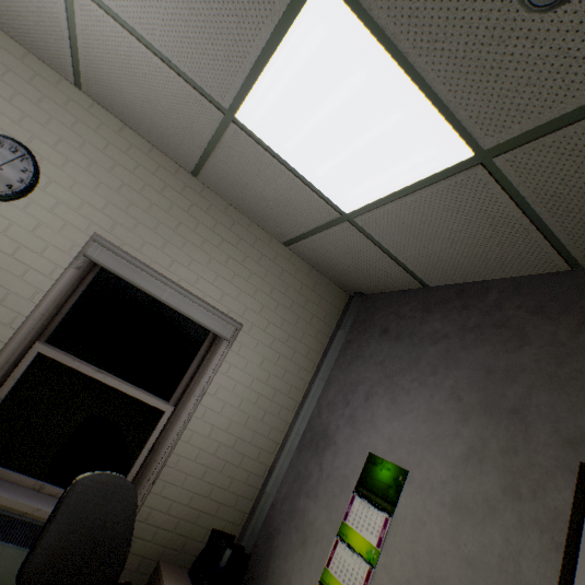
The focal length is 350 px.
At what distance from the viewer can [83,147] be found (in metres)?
2.60

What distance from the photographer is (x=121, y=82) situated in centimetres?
229

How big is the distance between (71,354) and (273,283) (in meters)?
1.71

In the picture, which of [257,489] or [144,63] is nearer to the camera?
[144,63]

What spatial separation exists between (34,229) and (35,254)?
0.58 ft

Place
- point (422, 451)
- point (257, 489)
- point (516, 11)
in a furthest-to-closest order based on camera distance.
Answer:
point (257, 489) > point (422, 451) > point (516, 11)

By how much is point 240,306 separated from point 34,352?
1525 millimetres

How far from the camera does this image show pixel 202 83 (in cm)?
197

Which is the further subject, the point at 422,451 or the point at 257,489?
the point at 257,489

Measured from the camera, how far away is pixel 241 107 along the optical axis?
1997 millimetres

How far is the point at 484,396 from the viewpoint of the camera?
6.31 feet

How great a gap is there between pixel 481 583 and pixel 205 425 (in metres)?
2.04

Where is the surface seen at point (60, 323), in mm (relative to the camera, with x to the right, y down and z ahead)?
(-1729, 227, 2593)

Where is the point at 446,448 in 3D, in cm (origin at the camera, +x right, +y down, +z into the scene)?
(84, 85, 193)

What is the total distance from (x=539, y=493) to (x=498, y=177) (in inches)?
55.3

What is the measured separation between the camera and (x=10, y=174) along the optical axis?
7.66 ft

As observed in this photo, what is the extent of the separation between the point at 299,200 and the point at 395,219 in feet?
2.34

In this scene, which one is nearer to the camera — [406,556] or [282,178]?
[406,556]

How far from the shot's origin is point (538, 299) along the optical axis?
6.54ft

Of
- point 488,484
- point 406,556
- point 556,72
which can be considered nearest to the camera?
point 556,72

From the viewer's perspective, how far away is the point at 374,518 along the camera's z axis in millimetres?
2017

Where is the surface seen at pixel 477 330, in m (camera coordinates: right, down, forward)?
(1.15, 0.24, 2.19)

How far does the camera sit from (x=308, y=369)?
3364 mm
